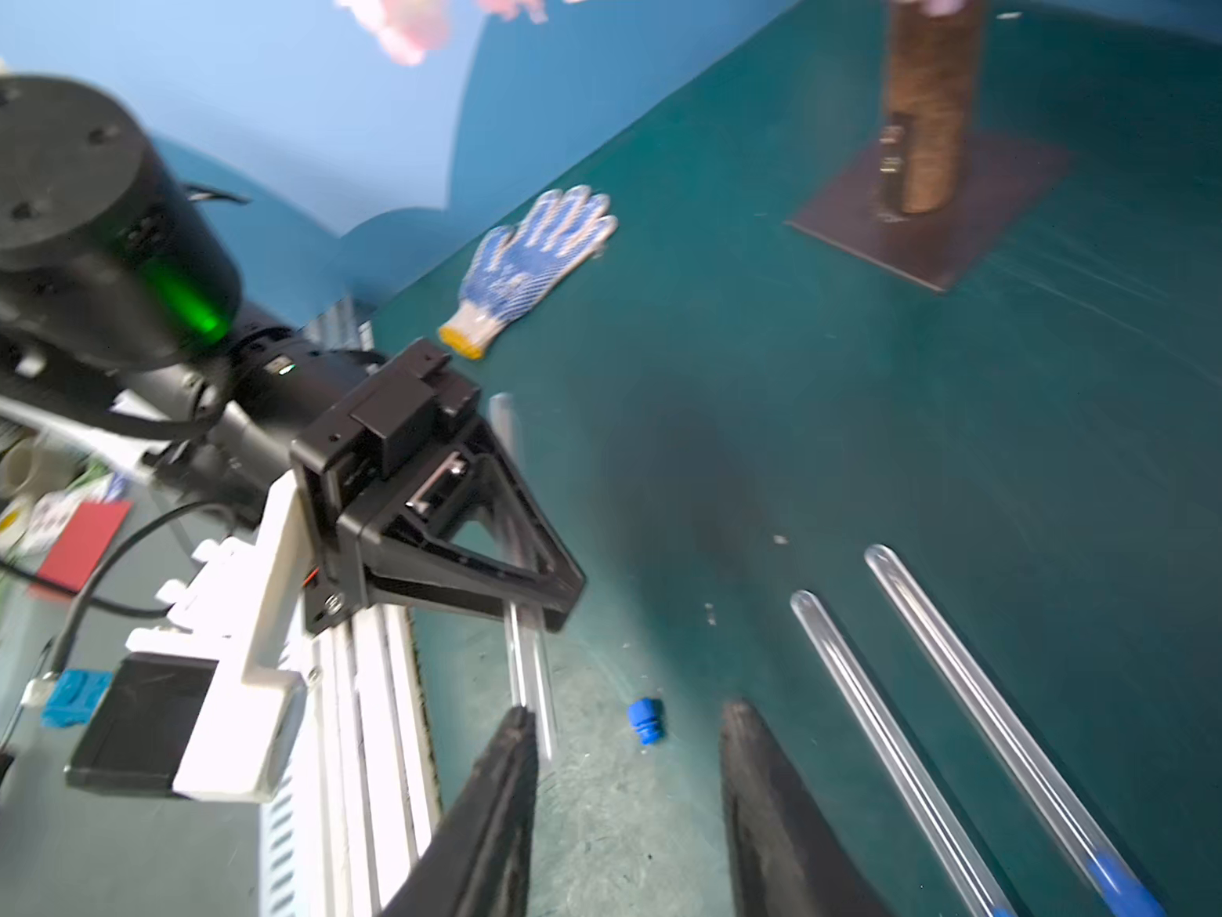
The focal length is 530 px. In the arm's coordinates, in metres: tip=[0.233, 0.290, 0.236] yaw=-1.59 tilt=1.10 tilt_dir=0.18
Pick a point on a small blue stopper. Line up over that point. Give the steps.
Small blue stopper: at (645, 723)
Going straight down, the gripper lands at: (771, 798)
Gap right in the picture ≈ -0.067 m
Gap up in the picture ≈ 0.034 m
Picture right, in the arm's axes = (cos(yaw), sin(yaw)) = (cos(-1.59), sin(-1.59)) = (-0.019, -1.000)
Picture up, in the arm's axes = (-sin(yaw), cos(yaw)) = (1.000, -0.019)
Move = gap right × picture right + gap up × picture up = -0.067 × (-0.019, -1.000) + 0.034 × (1.000, -0.019) = (0.035, 0.066) m
New position = tip + move = (0.233, 0.290) + (0.035, 0.066) = (0.268, 0.356) m
Length of the move = √(0.035² + 0.066²) = 0.075 m
Lined up already (within 0.02 m)? 0.075 ≥ 0.02, so no
